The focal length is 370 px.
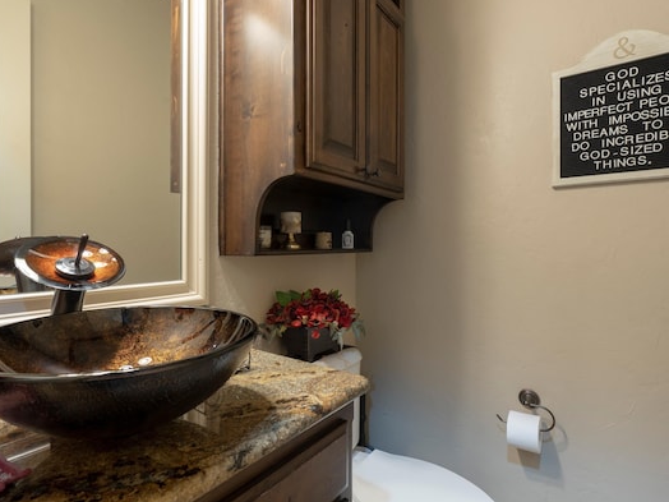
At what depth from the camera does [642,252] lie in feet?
3.87

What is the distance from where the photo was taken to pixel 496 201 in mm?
1398

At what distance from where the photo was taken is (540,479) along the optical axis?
4.36 feet

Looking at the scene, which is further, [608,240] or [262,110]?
[608,240]

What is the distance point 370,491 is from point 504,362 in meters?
0.65

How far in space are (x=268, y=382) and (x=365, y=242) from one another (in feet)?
3.27

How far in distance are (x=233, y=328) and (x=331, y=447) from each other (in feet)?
0.91

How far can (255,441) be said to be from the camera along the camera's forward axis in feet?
1.68

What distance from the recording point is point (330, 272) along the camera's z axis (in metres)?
1.62

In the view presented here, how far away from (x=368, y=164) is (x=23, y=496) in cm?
114

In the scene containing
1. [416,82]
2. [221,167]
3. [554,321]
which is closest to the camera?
[221,167]

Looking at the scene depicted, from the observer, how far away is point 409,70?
62.0 inches

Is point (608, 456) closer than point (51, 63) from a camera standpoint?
No

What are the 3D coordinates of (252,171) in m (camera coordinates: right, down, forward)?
(-0.24, -0.23, 1.05)

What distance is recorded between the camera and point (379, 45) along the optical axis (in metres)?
1.34

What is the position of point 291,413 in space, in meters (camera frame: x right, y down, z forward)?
(-0.07, 0.26, 0.60)

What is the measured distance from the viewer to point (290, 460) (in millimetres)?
575

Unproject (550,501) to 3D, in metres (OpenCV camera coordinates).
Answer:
(0.74, 0.86, 1.32)

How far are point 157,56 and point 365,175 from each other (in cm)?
71

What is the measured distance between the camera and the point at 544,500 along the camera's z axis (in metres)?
1.32

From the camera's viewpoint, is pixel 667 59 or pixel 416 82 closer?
pixel 667 59

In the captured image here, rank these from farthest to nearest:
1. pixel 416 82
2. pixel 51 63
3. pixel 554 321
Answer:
pixel 416 82, pixel 554 321, pixel 51 63

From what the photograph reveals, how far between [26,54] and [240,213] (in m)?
0.60
